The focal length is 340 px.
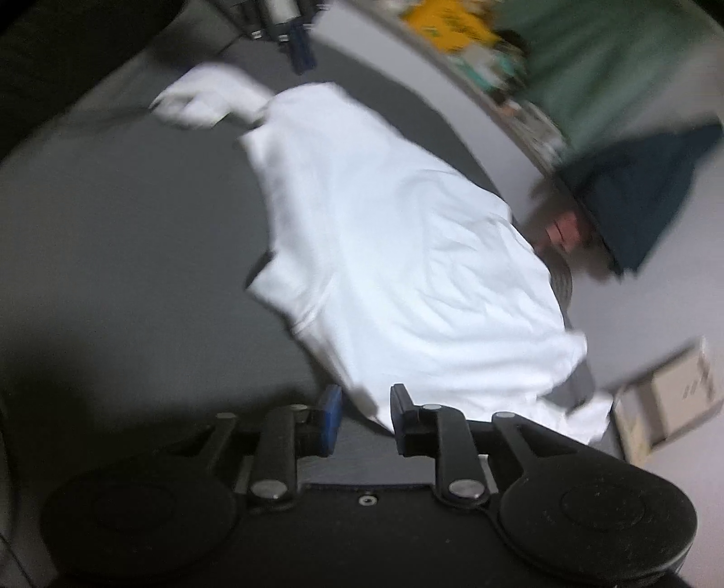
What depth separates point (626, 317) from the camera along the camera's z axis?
109.7 centimetres

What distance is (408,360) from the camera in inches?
8.03

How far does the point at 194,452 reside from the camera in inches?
2.80

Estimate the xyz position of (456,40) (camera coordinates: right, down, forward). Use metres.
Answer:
(0.282, -0.886, 0.820)

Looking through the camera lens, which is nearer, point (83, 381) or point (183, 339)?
point (83, 381)

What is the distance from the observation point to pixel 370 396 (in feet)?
0.56

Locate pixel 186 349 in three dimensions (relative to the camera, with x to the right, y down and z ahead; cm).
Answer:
(-8.5, 1.6, 14.3)

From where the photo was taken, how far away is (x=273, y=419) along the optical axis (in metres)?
0.09

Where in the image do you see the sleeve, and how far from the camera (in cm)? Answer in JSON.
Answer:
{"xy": [203, 99], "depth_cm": 20.1}

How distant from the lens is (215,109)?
0.21 m

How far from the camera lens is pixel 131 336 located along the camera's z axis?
0.414 ft

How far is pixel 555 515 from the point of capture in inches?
1.70

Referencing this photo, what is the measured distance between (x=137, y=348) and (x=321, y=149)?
0.702 ft

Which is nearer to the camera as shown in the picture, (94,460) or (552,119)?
(94,460)

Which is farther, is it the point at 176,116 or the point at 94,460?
the point at 176,116

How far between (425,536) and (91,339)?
0.15 metres

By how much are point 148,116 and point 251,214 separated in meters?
0.11

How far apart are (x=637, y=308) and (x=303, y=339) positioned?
55.45 inches
